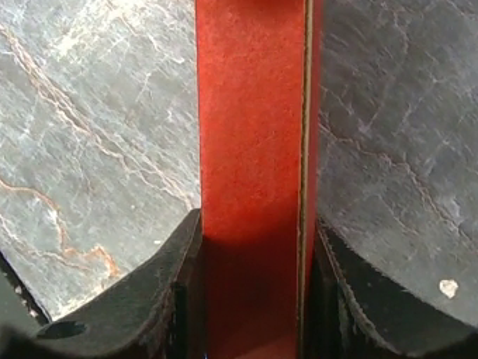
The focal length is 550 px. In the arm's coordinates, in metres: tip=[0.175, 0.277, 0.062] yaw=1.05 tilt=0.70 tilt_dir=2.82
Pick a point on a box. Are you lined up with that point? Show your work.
Box: at (253, 69)
Going straight down, the gripper lands at: (256, 221)
Error right in the picture ~ 0.006 m
Error up in the picture ~ 0.042 m
Picture right, in the arm's axes = (cos(yaw), sin(yaw)) = (cos(1.05), sin(1.05)) = (0.498, 0.867)
Picture up, in the arm's axes = (-sin(yaw), cos(yaw)) = (-0.867, 0.498)
Move = error right * picture right + error up * picture up = 0.006 * (0.498, 0.867) + 0.042 * (-0.867, 0.498) = (-0.033, 0.026) m
Target = tip + move = (0.175, 0.277) + (-0.033, 0.026) = (0.142, 0.303) m
Distance to move = sqrt((-0.033)**2 + 0.026**2) = 0.042 m
Lined up (within 0.02 m)? 0.042 >= 0.02, so no
